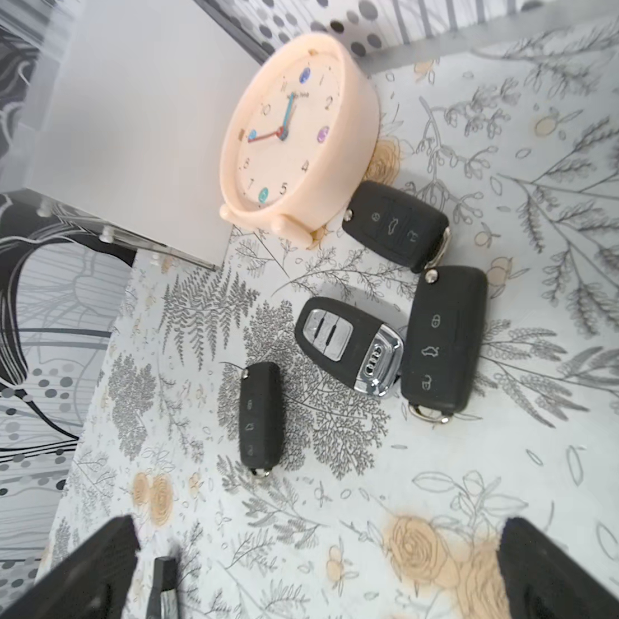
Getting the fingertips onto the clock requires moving 0.021 m left, 0.081 m up and 0.228 m forward.
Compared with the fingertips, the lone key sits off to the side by 0.037 m left.
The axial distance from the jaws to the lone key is 0.129 m.
